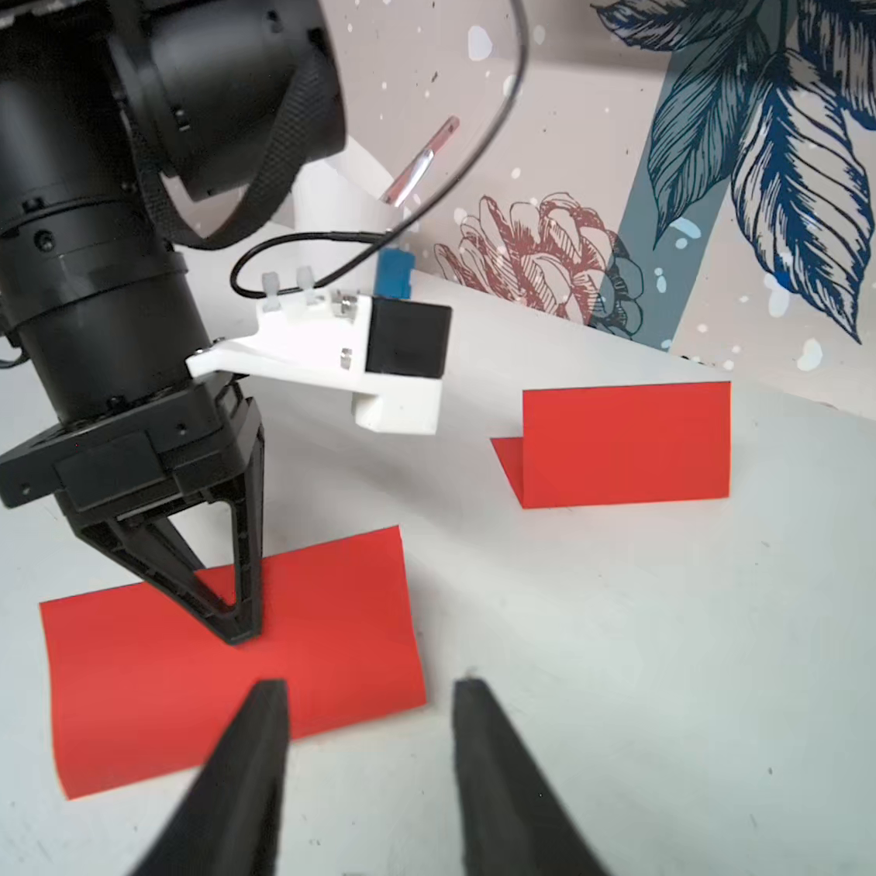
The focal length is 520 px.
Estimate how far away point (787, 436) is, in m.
0.421
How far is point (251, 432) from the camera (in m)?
0.180
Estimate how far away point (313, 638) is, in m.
0.205
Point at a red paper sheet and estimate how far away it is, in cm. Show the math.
Position in the image: (172, 704)
Edge pixels: (50, 702), (412, 624)
Size in the image = √((412 − 50)² + (702 − 624)²) = 370 px
Physical size ≈ 13.7 cm
Depth = focal length × physical size ÷ size in the image = 520 × 13.7 ÷ 370 = 19.3 cm
